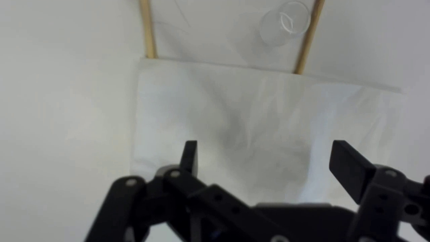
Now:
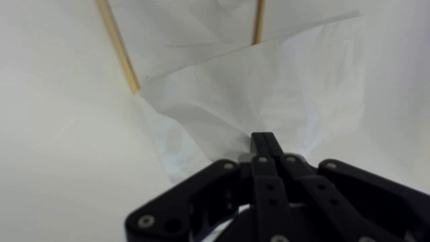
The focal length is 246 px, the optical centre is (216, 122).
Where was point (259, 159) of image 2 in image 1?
on the gripper
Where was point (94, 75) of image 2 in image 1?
[118, 84]
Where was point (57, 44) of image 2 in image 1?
[92, 47]
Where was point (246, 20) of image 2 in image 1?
[285, 60]
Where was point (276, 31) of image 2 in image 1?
[316, 76]
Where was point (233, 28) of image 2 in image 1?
[269, 65]
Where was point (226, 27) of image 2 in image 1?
[262, 63]
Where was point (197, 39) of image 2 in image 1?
[229, 68]
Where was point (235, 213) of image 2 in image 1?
on the gripper
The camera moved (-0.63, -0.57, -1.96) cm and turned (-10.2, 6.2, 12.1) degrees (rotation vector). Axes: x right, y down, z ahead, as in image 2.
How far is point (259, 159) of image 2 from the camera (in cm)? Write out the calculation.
Match in image 1: it moves with the camera, so can't triangulate
Depth by eye ≈ 12.7 cm
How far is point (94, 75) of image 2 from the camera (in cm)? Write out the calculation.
Match in image 1: (118, 84)
Lens distortion: small
Without the rotation = (118, 84) rotated by (10.2, -6.2, -12.1) degrees = (70, 61)
Shift in x = 70 - 94 = -24 px
Pixels from centre = 70 - 216 = -146 px
Depth = (focal length × move right - pixels from centre × move ahead) / shift = (246 × (-0.63) - (-146) × (-1.96)) / (-24) = (-154.98 - 286.16) / (-24) = -441.14 / (-24) = 18.4 cm
